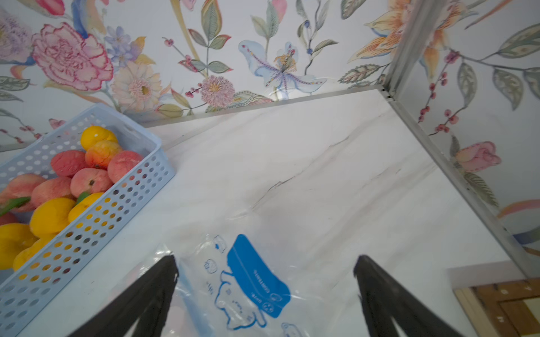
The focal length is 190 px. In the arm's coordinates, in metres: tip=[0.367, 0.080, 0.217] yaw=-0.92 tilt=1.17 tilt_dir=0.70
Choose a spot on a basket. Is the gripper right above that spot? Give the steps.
Basket: pixel (64, 263)
Where the gripper would land: (283, 308)
Offset right in the image ~ -0.316 m
Offset up in the image ~ 0.046 m
Image right, in the arm's axes = (cos(yaw), sin(yaw)) = (cos(-0.92), sin(-0.92)) = (0.606, -0.796)
Image up, in the arm's axes = (-sin(yaw), cos(yaw)) = (0.796, 0.606)
Move = offset right * image right + offset up * image up = -0.316 * (0.606, -0.796) + 0.046 * (0.796, 0.606) = (-0.155, 0.279) m
New position = tip + move = (0.367, 0.080) + (-0.155, 0.279) = (0.212, 0.359) m
Length of the move = sqrt((-0.155)**2 + 0.279**2) = 0.319 m
Lined up (within 0.02 m)? 0.319 >= 0.02, so no
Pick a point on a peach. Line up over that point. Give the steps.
Peach: pixel (90, 180)
Where the gripper would land: (283, 308)
Offset right in the image ~ -0.339 m
Offset up in the image ~ 0.172 m
Image right, in the arm's axes = (cos(yaw), sin(yaw)) = (cos(-0.92), sin(-0.92)) = (0.606, -0.796)
Image up, in the arm's axes = (-sin(yaw), cos(yaw)) = (0.796, 0.606)
Move = offset right * image right + offset up * image up = -0.339 * (0.606, -0.796) + 0.172 * (0.796, 0.606) = (-0.069, 0.374) m
New position = tip + move = (0.367, 0.080) + (-0.069, 0.374) = (0.298, 0.454) m
Length of the move = sqrt((-0.069)**2 + 0.374**2) = 0.380 m
Lined up before the move (within 0.02 m)? 0.380 >= 0.02, so no
